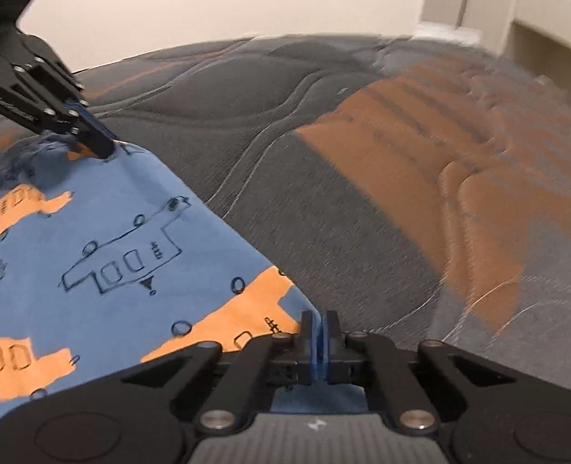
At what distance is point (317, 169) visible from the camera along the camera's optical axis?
0.864 feet

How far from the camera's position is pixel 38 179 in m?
0.219

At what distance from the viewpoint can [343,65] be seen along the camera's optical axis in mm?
456

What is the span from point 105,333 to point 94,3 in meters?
1.344

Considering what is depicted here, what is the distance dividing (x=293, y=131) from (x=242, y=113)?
0.063 m

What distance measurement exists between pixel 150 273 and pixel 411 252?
6.18 inches

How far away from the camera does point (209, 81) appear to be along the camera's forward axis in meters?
0.390

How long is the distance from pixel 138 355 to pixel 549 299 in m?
0.252

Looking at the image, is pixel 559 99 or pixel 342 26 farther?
pixel 342 26

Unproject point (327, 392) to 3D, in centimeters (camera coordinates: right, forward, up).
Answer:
(1.7, 13.2, -6.7)

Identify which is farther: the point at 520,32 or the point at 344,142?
the point at 520,32

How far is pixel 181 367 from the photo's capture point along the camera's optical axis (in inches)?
3.09

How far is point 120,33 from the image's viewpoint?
1.046m

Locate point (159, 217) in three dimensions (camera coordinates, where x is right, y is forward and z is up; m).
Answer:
(-0.081, 0.208, 0.009)

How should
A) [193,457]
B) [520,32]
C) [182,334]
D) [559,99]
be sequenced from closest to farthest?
[193,457] → [182,334] → [559,99] → [520,32]

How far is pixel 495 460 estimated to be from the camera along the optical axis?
3.7 cm

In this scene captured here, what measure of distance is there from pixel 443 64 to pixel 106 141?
0.575 m

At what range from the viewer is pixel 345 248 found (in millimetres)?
207

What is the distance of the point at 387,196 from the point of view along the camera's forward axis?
244 mm

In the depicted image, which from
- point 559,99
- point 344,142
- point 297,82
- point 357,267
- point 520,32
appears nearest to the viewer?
point 357,267

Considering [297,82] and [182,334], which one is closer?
[182,334]

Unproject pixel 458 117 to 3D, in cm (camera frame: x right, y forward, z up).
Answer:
(20.9, 36.5, 14.3)

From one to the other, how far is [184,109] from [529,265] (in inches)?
13.64
